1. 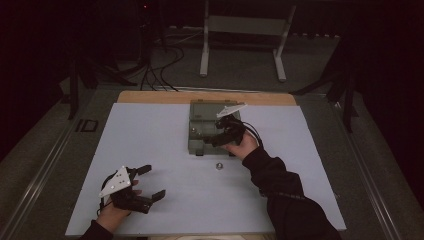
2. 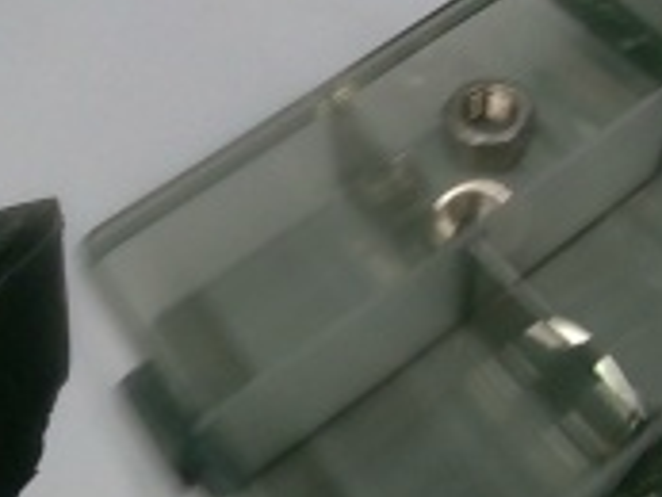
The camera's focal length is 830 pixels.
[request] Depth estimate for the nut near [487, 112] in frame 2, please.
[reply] 21.8 centimeters
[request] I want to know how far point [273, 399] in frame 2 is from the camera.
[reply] 16.2 centimeters
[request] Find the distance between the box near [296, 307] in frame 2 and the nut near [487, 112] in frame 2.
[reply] 7.2 centimeters
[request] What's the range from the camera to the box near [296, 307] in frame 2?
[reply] 20.4 centimeters
